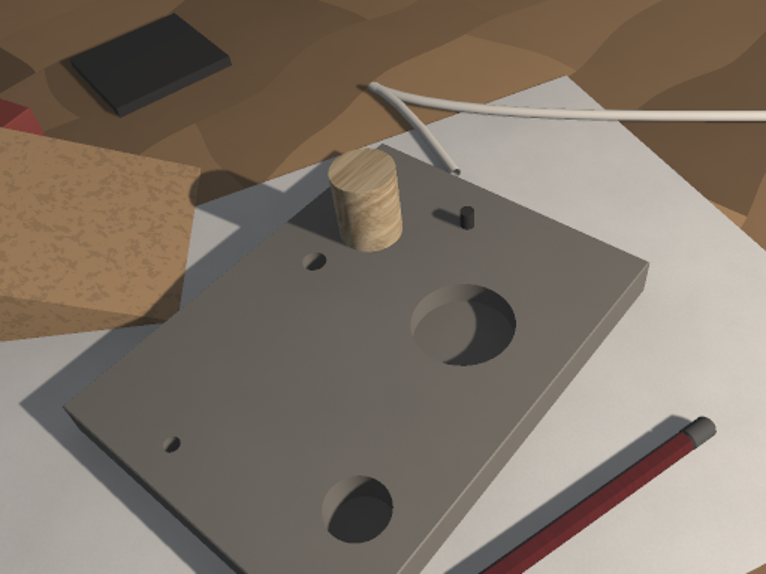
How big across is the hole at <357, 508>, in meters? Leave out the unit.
0.02
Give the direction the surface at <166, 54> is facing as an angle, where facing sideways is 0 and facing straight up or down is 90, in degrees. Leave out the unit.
90
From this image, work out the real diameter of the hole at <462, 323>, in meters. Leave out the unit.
0.04
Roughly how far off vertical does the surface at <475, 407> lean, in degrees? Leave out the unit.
90
